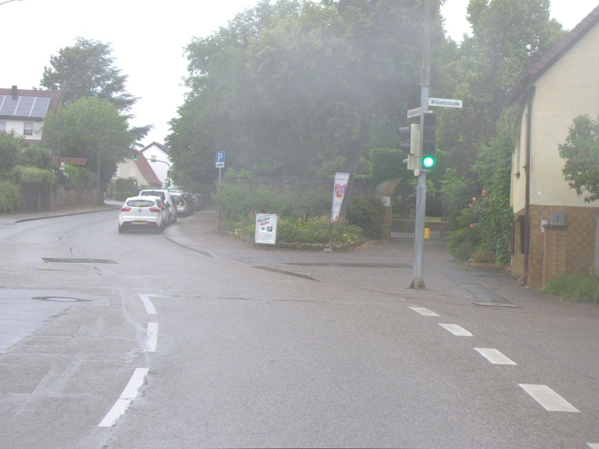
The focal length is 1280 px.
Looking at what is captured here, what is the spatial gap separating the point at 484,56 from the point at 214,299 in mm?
41742

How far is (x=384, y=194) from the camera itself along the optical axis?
48.3 m

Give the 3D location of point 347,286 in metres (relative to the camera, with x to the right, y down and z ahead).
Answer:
(0.94, 1.20, 25.17)

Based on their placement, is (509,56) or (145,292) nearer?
(145,292)

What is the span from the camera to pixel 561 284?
25.0m

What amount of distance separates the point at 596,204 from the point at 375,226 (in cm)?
2056

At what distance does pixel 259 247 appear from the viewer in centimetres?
3860

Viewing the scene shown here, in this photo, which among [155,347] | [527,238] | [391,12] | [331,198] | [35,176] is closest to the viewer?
[155,347]

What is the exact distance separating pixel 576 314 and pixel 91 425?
44.8ft

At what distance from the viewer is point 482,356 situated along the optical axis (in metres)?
14.0

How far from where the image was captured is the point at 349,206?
129 ft

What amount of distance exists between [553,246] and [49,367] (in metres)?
16.8

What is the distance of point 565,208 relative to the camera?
87.2 ft

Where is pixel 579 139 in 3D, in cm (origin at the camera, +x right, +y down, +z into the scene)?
(537, -163, 2462)

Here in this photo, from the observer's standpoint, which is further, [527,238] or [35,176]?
[35,176]

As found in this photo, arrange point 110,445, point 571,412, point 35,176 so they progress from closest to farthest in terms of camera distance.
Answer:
1. point 110,445
2. point 571,412
3. point 35,176

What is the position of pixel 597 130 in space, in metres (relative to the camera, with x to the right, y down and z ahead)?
(5.72, -1.79, 24.58)

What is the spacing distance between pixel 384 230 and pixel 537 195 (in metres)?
18.8

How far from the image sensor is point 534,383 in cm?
1171

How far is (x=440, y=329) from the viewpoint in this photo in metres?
16.8

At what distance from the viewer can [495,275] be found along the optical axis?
2942 centimetres

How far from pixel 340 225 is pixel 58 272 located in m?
16.7

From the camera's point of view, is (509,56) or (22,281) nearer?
(22,281)
